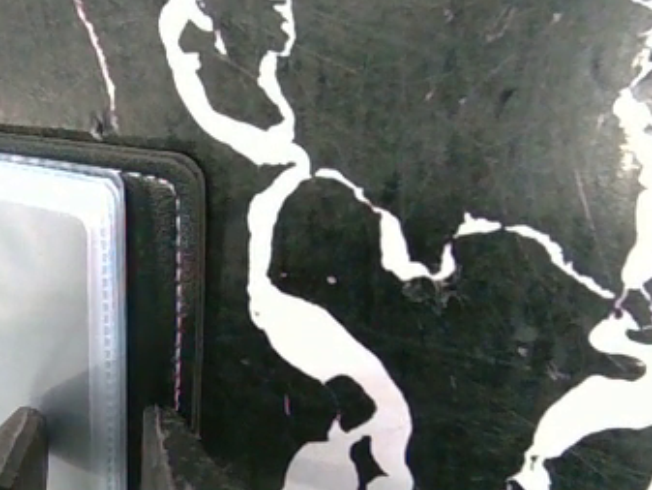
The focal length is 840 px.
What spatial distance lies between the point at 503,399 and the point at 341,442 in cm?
2.7

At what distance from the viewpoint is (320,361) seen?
137mm

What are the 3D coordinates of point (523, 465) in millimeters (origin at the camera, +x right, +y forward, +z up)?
(30, 137, -34)

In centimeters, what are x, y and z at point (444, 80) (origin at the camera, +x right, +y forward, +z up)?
(1.4, 11.9, 2.1)

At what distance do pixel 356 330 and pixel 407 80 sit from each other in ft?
0.126

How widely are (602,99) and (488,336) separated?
0.117 ft

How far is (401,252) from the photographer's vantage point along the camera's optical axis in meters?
0.129

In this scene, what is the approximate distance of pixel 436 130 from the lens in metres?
0.121

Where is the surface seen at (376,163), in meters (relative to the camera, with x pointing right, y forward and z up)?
(0.006, 0.124, 0.011)

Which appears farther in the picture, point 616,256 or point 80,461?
point 80,461

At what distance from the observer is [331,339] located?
0.445 feet

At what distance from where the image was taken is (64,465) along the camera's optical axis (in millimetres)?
146

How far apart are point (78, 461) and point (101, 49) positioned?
7.3 cm

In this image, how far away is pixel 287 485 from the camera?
14.8 cm

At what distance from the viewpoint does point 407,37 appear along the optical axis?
4.64 inches

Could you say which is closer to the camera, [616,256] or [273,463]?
[616,256]

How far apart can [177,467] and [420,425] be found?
0.146 ft

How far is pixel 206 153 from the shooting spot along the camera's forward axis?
0.129 meters

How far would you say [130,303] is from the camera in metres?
0.136

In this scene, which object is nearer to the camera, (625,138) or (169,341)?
(625,138)

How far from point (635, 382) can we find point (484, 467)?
0.026 m
